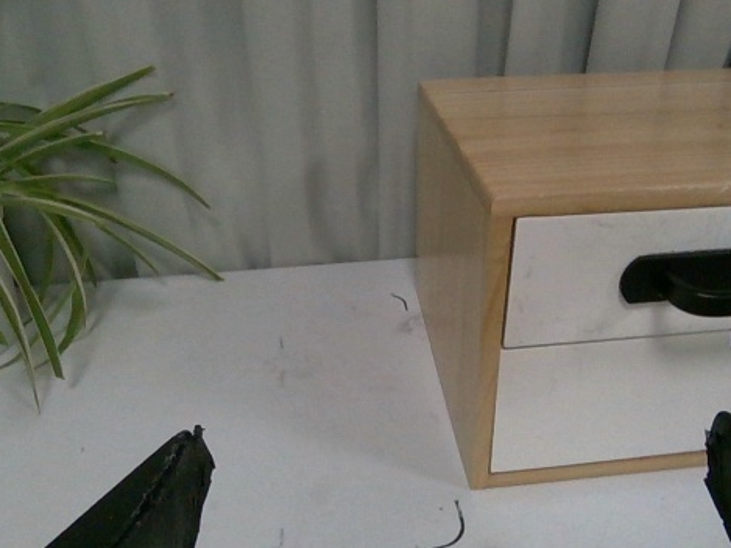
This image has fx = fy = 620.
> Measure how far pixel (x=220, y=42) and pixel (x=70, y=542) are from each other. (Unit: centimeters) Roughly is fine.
about 54 centimeters
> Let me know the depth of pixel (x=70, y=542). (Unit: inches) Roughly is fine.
about 3 inches
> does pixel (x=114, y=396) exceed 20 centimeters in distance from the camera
yes
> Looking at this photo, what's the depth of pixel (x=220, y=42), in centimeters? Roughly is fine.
about 56 centimeters
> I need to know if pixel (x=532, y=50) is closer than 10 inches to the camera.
no
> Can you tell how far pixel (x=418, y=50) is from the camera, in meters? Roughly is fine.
about 0.55 meters
